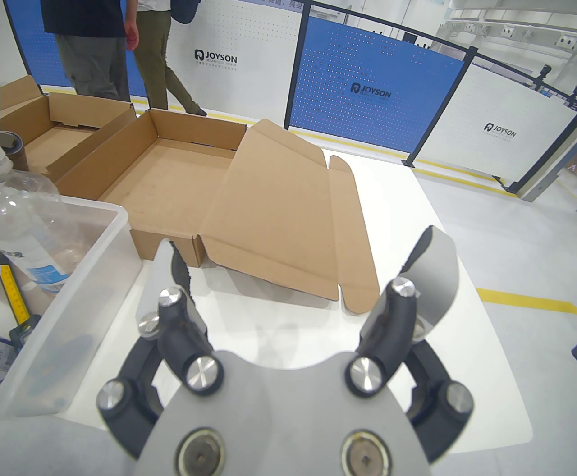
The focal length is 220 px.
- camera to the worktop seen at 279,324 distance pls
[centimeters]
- The depth is 26.6 cm.
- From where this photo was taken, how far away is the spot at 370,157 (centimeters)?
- Close to 235.7 cm.
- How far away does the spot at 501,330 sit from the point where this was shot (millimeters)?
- I'd say 1169 mm.
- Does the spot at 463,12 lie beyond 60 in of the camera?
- yes
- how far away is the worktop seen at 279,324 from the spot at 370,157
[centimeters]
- It's about 245.8 cm.
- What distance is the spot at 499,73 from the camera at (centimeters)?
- About 182.5 cm from the camera.
